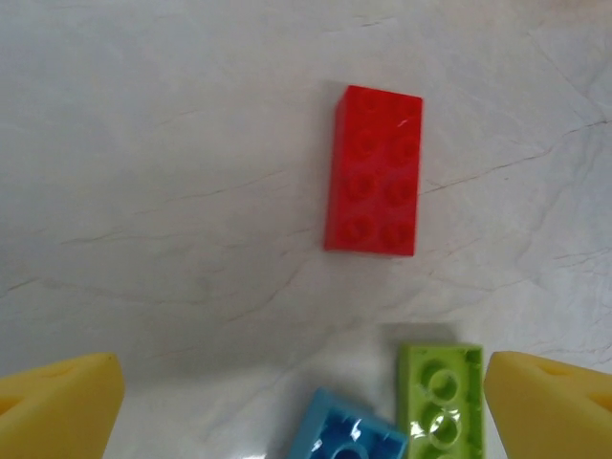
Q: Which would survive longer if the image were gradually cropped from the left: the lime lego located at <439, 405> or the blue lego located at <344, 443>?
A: the lime lego
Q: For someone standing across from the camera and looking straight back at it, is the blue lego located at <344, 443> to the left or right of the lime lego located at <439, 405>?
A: right
